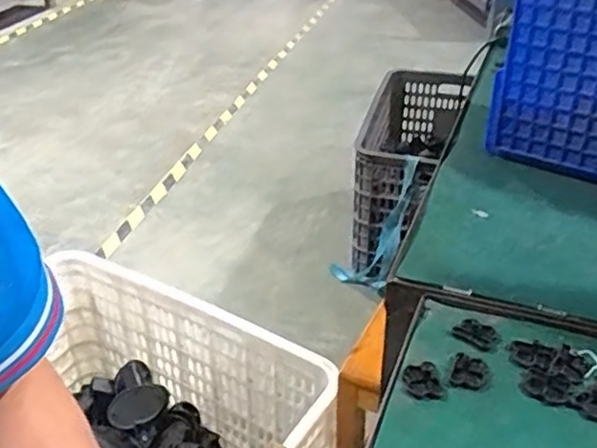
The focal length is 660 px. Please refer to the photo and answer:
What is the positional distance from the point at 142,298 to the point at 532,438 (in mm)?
844

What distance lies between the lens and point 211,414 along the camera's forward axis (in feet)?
3.971

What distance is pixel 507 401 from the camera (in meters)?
0.449

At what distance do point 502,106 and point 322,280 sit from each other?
42.58 inches

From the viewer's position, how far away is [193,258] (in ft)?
6.599

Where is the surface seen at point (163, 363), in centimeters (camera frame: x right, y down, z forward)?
(-24.8, 25.5, 121.9)

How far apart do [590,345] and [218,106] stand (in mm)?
2232

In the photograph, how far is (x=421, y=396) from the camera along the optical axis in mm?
453

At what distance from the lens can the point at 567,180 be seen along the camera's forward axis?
70.1 centimetres

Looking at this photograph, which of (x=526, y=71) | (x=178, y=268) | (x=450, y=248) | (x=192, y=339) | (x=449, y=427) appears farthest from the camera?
(x=178, y=268)

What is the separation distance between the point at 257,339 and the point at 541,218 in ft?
1.722

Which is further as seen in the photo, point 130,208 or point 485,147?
point 130,208

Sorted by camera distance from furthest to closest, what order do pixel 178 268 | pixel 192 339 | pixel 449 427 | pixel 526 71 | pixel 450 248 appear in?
1. pixel 178 268
2. pixel 192 339
3. pixel 526 71
4. pixel 450 248
5. pixel 449 427

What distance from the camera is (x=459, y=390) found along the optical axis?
1.495 ft

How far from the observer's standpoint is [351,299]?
1.709 meters

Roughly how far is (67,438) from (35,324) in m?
0.056

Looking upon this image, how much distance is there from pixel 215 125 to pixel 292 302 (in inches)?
42.63

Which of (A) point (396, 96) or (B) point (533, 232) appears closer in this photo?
(B) point (533, 232)

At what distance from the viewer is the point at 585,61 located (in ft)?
2.047

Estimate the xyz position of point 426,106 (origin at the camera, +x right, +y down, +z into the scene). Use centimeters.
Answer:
(38.0, -34.8, 196.6)

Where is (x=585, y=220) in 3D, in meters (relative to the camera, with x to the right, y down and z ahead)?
(0.280, -0.003, 0.641)

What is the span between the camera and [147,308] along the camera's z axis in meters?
1.156

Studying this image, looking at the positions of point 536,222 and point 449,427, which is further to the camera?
point 536,222
